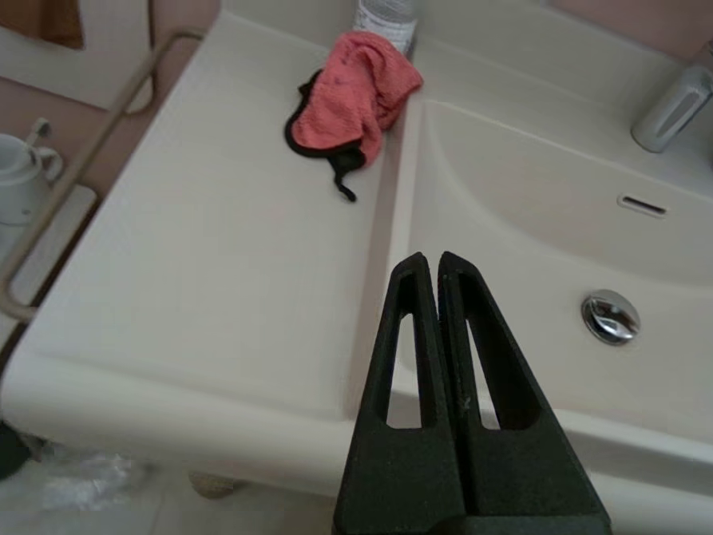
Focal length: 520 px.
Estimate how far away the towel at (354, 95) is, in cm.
52.0
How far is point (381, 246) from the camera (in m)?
0.431
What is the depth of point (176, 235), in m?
0.409
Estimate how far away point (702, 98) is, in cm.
56.6
